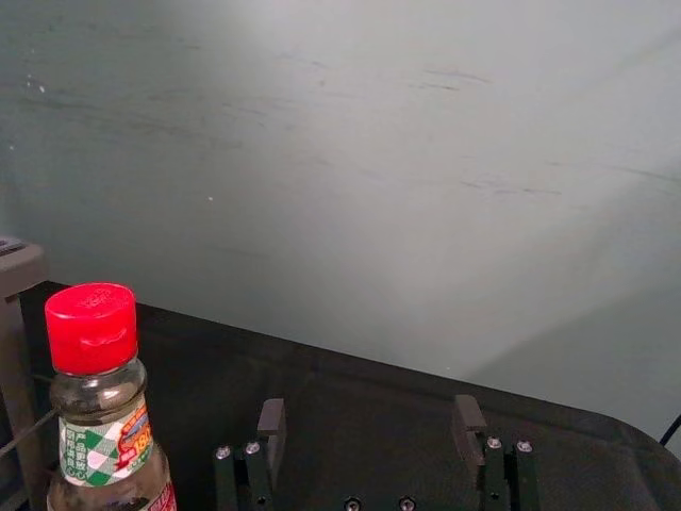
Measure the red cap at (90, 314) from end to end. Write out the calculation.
True size: about 3.4 cm
Opposite edges: (87, 284), (98, 371)
Size in pixels = sqrt((98 - 87)^2 + (371 - 284)^2) = 88 px
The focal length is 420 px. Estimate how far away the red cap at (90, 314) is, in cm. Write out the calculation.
Depth = focal length * true size / size in pixels = 420 * 3.4 / 88 = 16.2 cm
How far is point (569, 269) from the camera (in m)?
0.651
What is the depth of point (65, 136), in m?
0.754
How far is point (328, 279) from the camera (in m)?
0.745
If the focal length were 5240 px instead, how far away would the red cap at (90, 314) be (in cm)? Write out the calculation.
Depth = focal length * true size / size in pixels = 5240 * 3.4 / 88 = 202.5 cm
